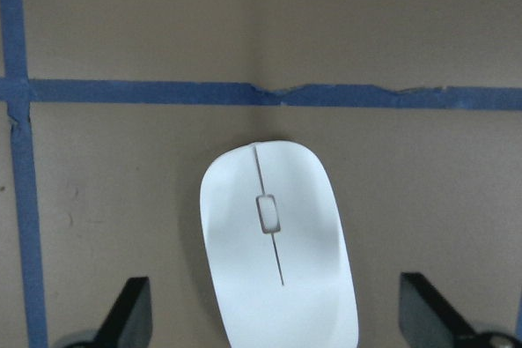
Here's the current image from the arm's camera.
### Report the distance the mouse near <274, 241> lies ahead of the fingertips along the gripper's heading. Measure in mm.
8 mm

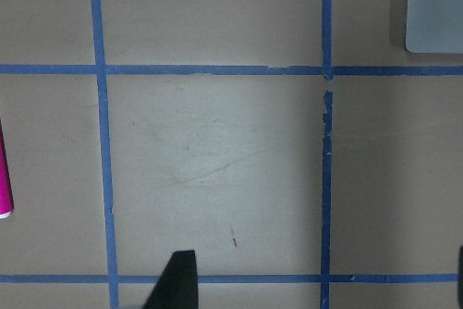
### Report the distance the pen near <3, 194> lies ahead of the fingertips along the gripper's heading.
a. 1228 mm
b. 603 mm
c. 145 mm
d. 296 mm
d

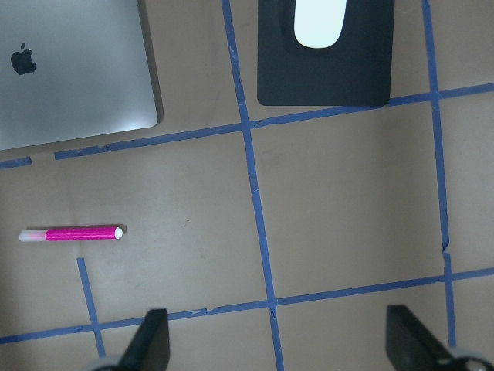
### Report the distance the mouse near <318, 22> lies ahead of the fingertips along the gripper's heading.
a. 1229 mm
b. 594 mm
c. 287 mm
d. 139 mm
c

